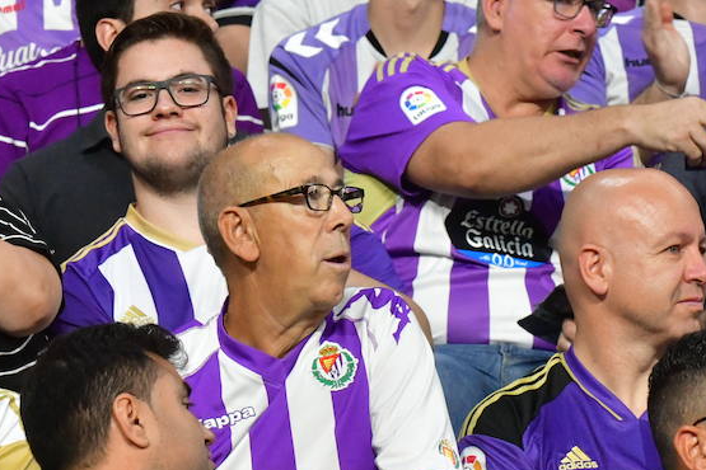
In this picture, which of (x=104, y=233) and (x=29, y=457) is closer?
(x=29, y=457)

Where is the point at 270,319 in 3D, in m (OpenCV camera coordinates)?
(-0.17, 0.17, 9.26)

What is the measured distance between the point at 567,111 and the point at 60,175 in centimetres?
171

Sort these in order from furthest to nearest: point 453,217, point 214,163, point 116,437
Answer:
point 453,217, point 214,163, point 116,437

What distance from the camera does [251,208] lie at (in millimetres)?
9352

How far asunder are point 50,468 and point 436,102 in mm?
3428

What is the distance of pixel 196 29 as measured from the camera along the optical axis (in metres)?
10.9

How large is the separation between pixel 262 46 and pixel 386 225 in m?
1.97

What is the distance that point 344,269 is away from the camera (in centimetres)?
918

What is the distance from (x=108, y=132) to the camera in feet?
36.0

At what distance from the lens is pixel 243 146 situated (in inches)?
374

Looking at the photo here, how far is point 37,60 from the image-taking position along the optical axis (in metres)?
13.2

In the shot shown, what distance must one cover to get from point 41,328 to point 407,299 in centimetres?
85

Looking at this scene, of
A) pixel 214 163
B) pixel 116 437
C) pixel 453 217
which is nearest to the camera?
pixel 116 437

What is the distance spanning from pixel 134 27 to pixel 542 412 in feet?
5.98

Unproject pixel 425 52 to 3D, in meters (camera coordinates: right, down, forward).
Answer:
(0.20, -0.50, 12.52)

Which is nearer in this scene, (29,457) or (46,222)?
(29,457)

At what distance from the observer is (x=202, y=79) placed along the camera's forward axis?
10.6 meters

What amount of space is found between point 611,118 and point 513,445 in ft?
4.32

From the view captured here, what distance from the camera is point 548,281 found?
11329mm

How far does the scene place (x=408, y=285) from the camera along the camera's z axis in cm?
1131

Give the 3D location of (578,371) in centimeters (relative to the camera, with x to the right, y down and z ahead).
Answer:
(48, 29, 970)

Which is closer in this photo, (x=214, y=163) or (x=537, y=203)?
(x=214, y=163)
